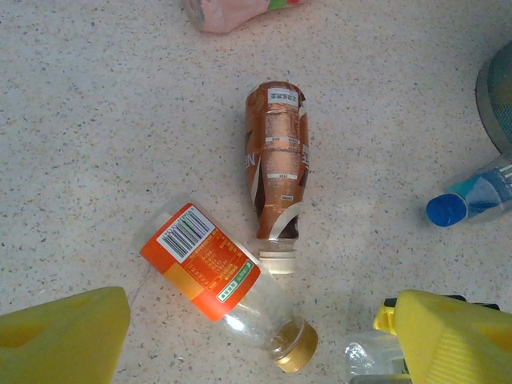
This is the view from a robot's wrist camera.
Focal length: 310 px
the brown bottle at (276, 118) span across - 50 mm
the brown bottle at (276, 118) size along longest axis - 163 mm
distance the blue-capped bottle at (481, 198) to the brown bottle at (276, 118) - 225 mm
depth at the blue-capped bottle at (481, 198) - 310 mm
